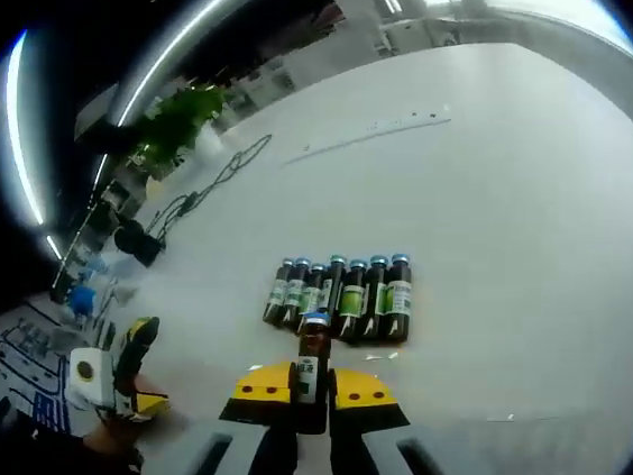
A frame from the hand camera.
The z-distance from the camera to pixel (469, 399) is 0.10 metres.
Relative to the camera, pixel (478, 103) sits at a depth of 0.26 metres.
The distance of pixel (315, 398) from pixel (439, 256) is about 0.14 metres.
